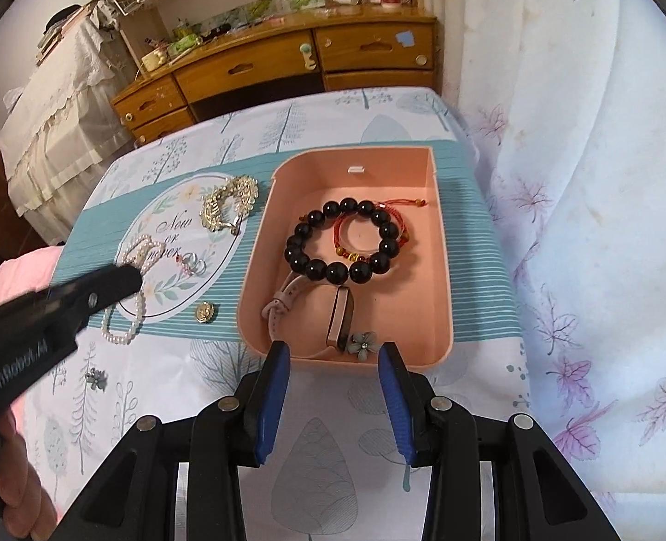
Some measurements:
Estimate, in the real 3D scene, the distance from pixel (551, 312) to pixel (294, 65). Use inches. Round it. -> 35 in
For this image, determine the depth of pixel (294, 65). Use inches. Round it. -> 27 in
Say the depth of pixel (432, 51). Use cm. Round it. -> 60 cm
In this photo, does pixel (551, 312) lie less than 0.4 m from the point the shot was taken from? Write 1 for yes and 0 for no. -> 1
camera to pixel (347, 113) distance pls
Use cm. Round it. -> 35 cm
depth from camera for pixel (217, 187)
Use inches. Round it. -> 12 in
